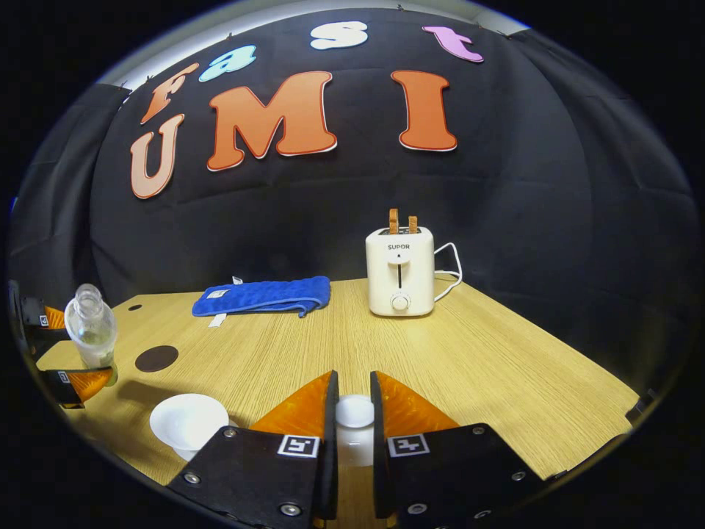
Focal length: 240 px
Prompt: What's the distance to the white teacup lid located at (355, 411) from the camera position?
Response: 0.101 m from the camera.

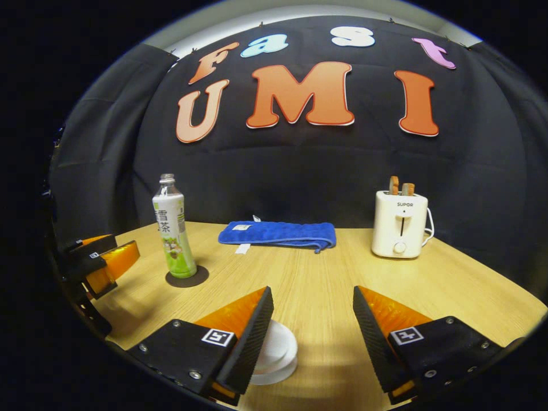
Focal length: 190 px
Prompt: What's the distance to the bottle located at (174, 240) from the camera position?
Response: 0.286 m from the camera.

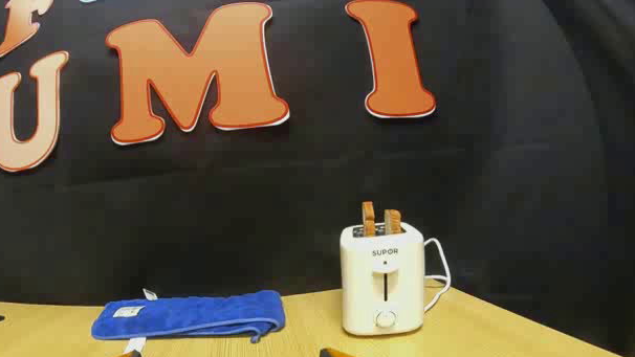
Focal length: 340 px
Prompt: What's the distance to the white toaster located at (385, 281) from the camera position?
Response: 0.452 m from the camera.

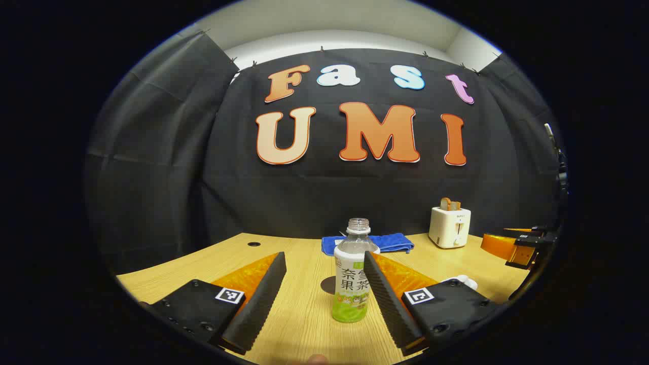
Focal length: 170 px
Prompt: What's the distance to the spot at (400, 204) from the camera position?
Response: 0.497 m from the camera.

